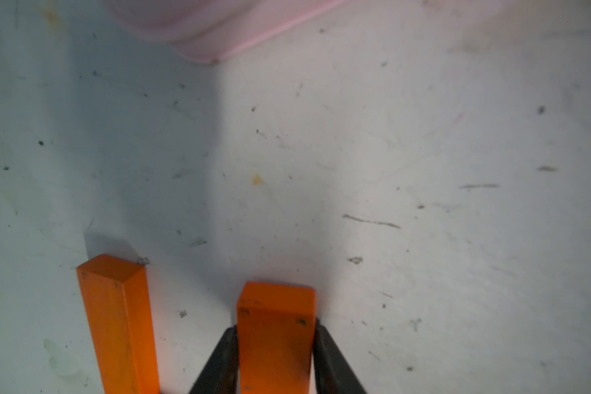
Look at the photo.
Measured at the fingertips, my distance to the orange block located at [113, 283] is 74 mm.
